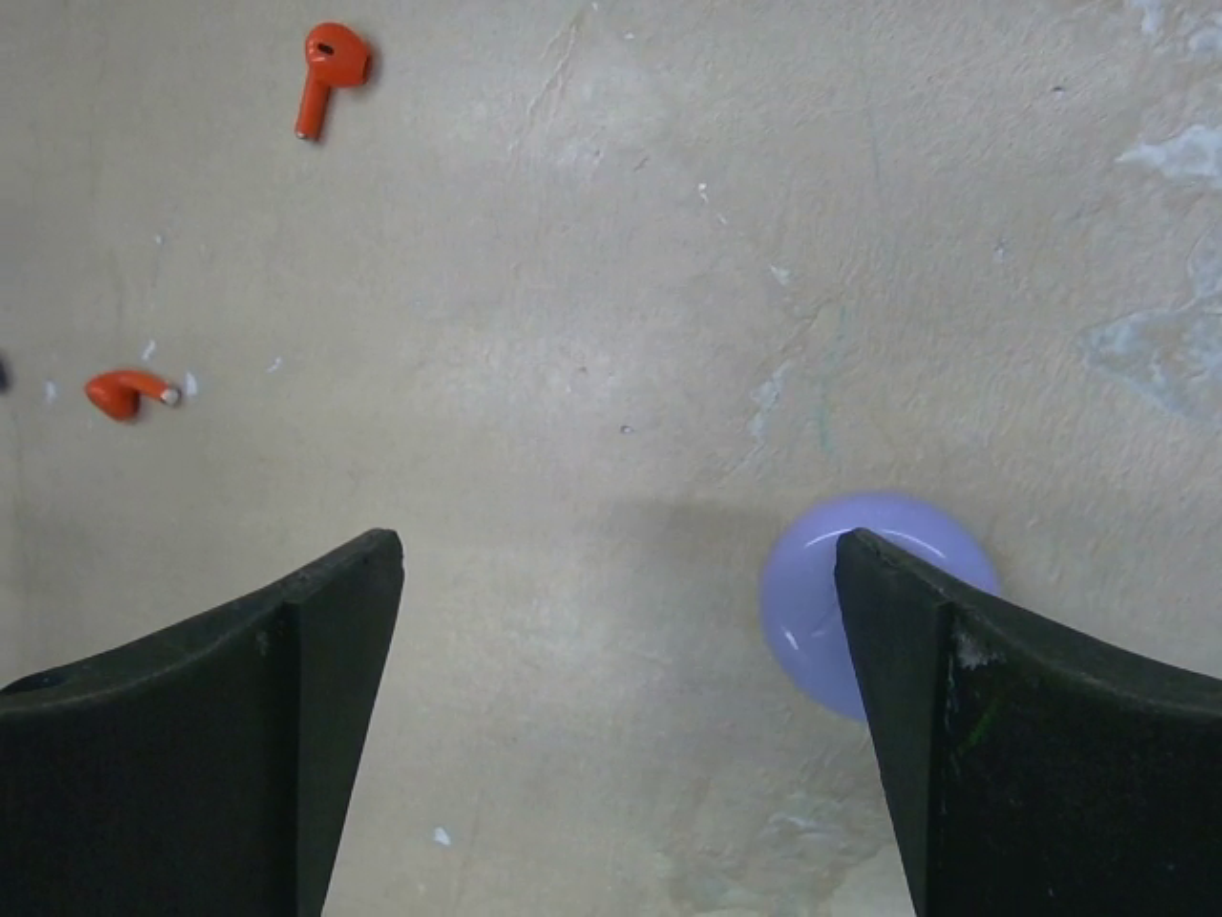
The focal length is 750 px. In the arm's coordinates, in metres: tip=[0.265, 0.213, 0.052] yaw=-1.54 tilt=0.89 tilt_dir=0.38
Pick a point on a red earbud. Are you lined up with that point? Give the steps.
Red earbud: at (337, 56)
Going straight down, the gripper lands at: (683, 520)
Gap right in the image: about -0.091 m
Gap up in the image: about 0.122 m
Image right, in the arm's axes = (cos(yaw), sin(yaw)) = (cos(-1.54), sin(-1.54)) = (0.031, -1.000)
Image up, in the arm's axes = (-sin(yaw), cos(yaw)) = (1.000, 0.031)
Move = gap right * image right + gap up * image up = -0.091 * (0.031, -1.000) + 0.122 * (1.000, 0.031) = (0.119, 0.095) m
Goal = tip + move = (0.265, 0.213) + (0.119, 0.095) = (0.384, 0.308) m
Length of the move = sqrt(0.119^2 + 0.095^2) = 0.152 m
Lined up (within 0.02 m)? 0.152 >= 0.02, so no
